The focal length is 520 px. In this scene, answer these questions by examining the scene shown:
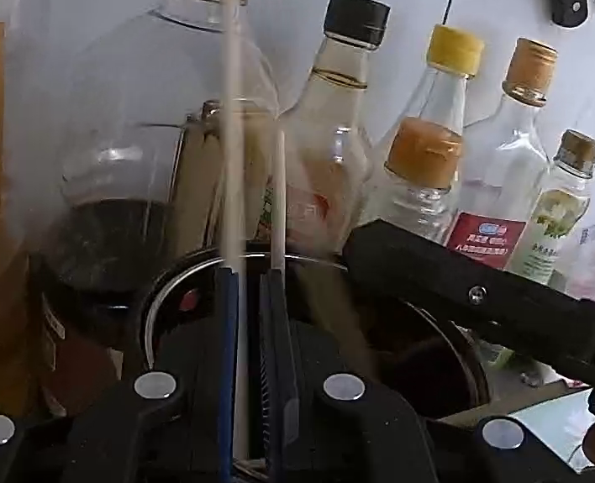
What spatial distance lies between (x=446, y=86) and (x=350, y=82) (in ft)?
0.197

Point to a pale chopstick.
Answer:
[233, 116]

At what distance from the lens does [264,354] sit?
0.093 meters

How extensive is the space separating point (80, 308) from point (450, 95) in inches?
8.70

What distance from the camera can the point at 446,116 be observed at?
0.920 feet

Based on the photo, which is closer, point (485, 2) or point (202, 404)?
point (202, 404)

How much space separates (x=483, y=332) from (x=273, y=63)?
21.0 centimetres

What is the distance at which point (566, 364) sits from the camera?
0.384 feet

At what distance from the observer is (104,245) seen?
221 mm

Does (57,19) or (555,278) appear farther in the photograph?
(555,278)

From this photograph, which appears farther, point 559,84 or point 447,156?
point 559,84

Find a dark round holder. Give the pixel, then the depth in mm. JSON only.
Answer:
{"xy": [423, 349], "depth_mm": 168}

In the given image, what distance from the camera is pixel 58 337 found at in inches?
8.44

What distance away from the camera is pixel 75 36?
0.822 feet

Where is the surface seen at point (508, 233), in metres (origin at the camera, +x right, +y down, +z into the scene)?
(0.146, -0.001, 0.338)

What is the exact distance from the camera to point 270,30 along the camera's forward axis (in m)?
0.279

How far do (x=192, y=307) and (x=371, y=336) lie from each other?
0.065m

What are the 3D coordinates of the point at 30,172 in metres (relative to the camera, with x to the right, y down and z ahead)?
(-0.161, -0.038, 0.282)

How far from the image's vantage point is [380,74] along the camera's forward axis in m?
0.315
